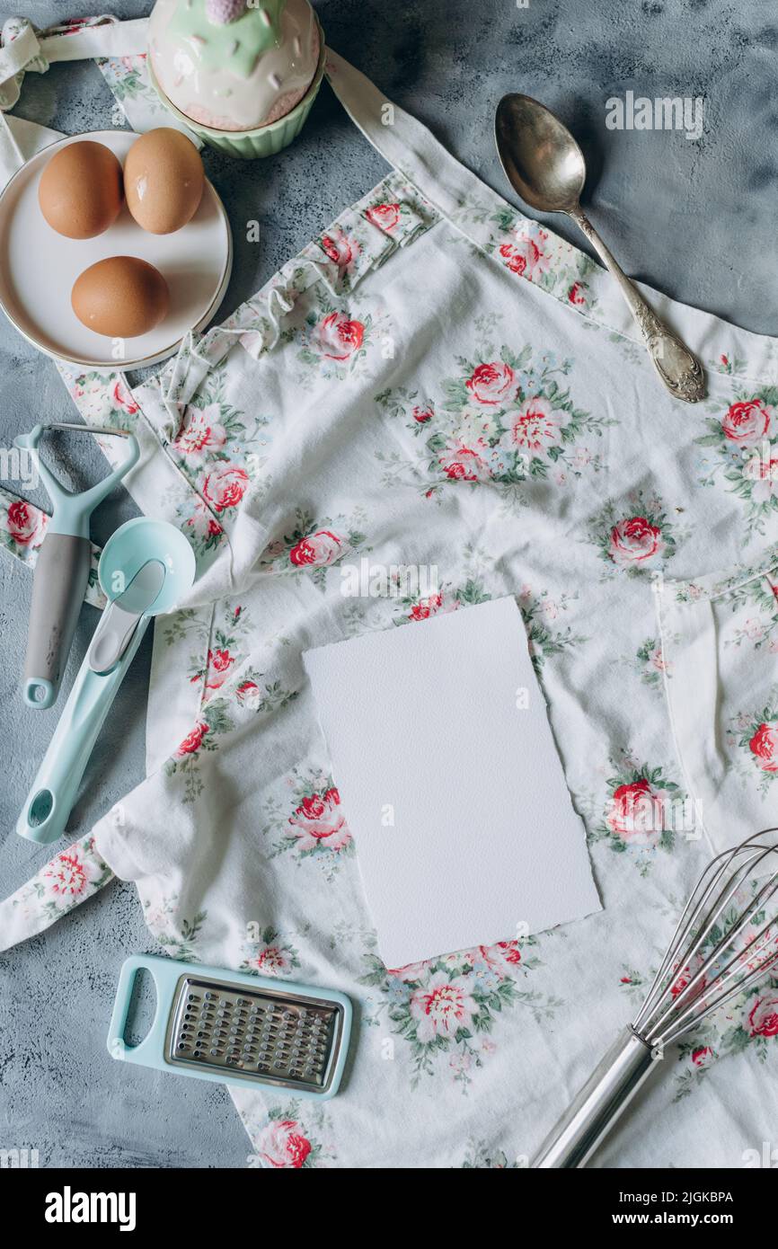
Need depth of the silver spoon @ (x=560, y=191) from the camera.
[A] 798 mm
[B] 1276 mm
=> [A] 798 mm
Need depth of the white recipe card @ (x=451, y=783) from the camera.
[A] 358 mm
[B] 163 mm
[C] 787 mm
=> [C] 787 mm
Need depth of the brown egg @ (x=163, y=180) from the camera.
[A] 756 mm
[B] 361 mm
=> [A] 756 mm
Need depth of the spot at (x=589, y=234) from the camera.
[A] 2975 mm
[B] 1231 mm
[C] 1914 mm
[D] 792 mm
=> [D] 792 mm
